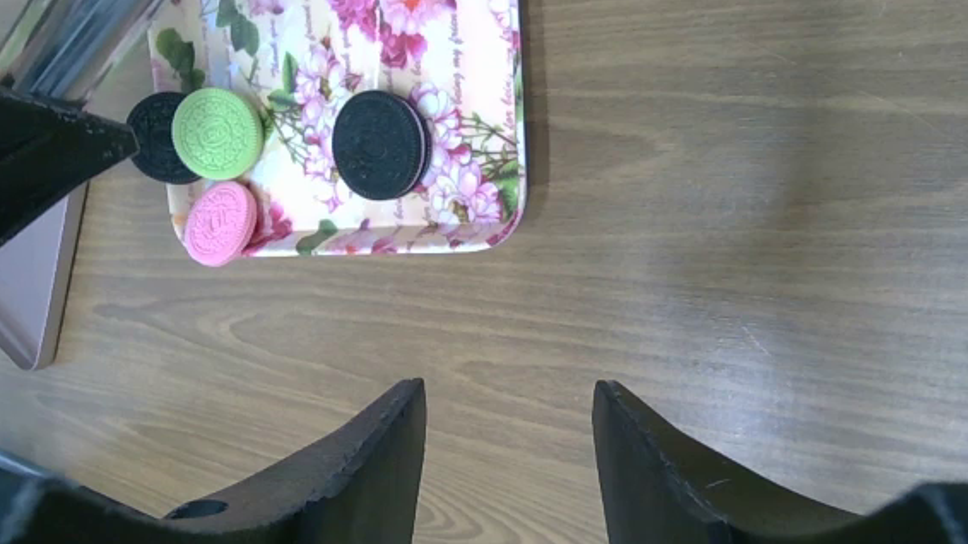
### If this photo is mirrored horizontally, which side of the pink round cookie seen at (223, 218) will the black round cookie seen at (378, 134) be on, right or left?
Left.

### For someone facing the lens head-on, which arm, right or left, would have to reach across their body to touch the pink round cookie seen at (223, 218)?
Left.

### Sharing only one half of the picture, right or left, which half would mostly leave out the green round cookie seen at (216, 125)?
Right.

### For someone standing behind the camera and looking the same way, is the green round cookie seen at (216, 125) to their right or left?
Left.

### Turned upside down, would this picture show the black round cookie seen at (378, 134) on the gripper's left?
No.

